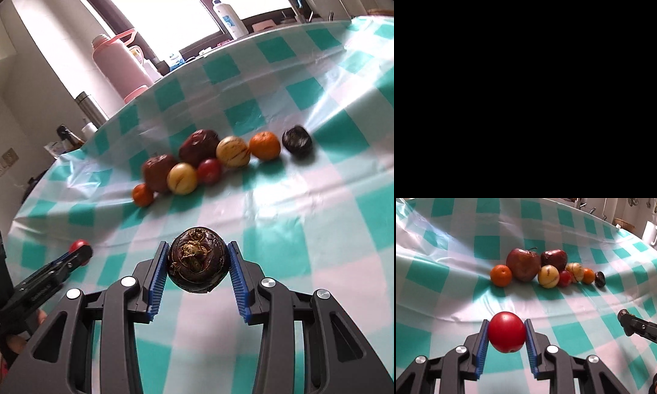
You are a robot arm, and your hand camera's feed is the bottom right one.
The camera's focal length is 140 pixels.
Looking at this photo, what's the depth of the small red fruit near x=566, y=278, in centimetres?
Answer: 26.4 centimetres.
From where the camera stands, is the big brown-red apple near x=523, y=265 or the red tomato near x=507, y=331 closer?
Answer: The red tomato.
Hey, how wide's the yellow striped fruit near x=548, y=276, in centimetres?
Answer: 4.2 centimetres.
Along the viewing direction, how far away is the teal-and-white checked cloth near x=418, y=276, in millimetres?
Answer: 150 millimetres.
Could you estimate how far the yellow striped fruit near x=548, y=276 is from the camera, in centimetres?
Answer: 24.4 centimetres.
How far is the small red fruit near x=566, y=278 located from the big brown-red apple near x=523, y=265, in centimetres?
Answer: 9.7 centimetres.
